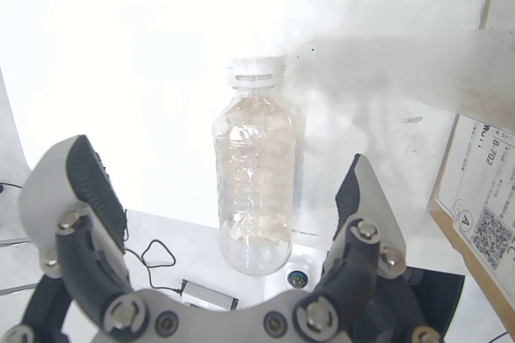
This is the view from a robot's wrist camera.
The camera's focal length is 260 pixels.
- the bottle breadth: 2.5 in.
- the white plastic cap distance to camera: 7.2 in.
